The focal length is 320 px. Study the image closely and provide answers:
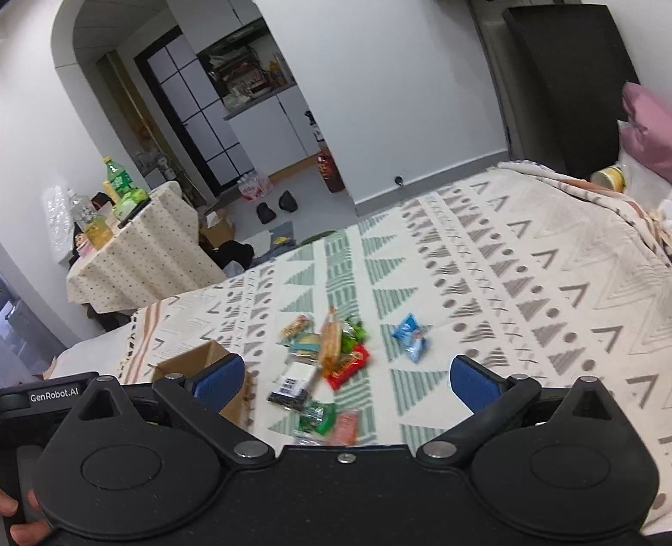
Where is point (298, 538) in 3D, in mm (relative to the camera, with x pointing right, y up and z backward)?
(-6, -39, -35)

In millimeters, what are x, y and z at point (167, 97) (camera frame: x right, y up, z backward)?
(-1787, 1853, -2684)

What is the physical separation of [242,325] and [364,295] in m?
0.268

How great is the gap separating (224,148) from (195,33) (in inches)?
52.46

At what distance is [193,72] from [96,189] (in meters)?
1.872

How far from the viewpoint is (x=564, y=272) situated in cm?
37.2

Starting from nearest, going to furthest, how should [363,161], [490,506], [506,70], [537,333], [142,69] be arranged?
1. [490,506]
2. [537,333]
3. [506,70]
4. [363,161]
5. [142,69]

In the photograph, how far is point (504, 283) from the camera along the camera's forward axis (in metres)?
0.419

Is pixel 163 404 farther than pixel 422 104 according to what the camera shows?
No

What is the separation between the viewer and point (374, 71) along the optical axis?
4.207 ft

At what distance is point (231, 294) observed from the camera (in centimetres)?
75.2

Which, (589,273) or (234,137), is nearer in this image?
(589,273)

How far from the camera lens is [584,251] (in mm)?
364

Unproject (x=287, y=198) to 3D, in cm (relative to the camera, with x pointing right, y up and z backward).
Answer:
(-33.2, 51.3, -215.3)

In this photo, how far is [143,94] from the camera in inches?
102.37

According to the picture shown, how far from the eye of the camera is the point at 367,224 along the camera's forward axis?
27.73 inches

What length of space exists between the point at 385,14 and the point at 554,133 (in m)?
1.061

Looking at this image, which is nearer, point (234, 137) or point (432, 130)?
point (432, 130)

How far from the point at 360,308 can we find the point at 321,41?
4.253 feet

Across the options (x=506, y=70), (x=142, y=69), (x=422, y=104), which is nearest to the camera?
(x=506, y=70)

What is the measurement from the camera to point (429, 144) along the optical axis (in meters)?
1.513

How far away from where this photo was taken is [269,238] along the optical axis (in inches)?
77.79

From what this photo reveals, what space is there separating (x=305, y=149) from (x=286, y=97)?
0.506 m
